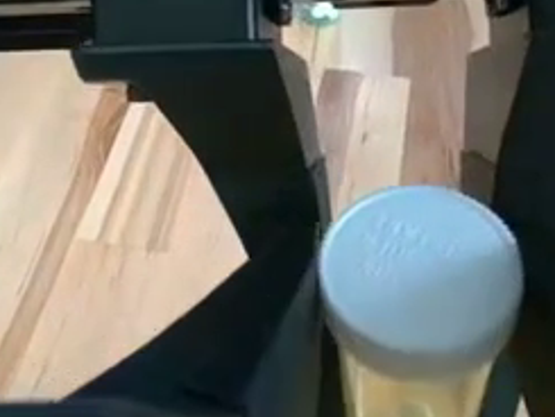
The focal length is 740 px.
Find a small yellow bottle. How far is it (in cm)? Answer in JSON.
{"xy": [420, 270], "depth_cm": 9.1}
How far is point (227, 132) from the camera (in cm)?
11.1
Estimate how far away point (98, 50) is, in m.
0.10
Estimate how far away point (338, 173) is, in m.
0.33
